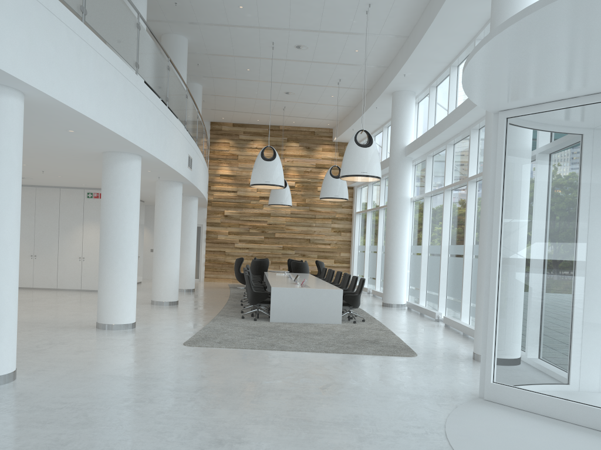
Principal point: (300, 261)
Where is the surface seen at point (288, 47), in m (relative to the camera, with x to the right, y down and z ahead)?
(-0.31, -5.47, 13.34)

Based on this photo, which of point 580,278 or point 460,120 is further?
point 460,120

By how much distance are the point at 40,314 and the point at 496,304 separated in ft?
29.2

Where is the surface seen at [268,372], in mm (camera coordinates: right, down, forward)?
(-399, 1391, 6489)

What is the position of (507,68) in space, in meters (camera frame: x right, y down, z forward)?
(1.72, -1.60, 4.32)

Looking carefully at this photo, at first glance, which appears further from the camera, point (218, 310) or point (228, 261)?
point (228, 261)

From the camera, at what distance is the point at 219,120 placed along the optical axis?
70.3 ft

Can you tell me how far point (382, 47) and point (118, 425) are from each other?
11.6 metres

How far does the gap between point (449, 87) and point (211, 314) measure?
25.4 feet

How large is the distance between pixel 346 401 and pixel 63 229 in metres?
12.8

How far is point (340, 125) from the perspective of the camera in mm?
20764

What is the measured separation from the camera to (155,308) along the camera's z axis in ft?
40.3

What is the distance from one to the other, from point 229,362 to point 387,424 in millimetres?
2835

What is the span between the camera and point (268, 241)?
2200 centimetres

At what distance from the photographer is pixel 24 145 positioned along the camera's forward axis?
8.73m

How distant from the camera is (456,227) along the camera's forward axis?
12012mm

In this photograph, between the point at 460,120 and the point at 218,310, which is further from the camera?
the point at 218,310

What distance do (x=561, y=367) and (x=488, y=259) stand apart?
1319mm

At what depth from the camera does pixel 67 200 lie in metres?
15.5

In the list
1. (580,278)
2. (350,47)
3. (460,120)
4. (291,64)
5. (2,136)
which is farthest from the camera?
(291,64)

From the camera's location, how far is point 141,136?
8545 millimetres

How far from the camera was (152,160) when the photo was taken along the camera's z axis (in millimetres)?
9829

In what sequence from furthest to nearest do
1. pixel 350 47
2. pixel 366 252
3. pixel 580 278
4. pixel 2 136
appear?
pixel 366 252
pixel 350 47
pixel 2 136
pixel 580 278
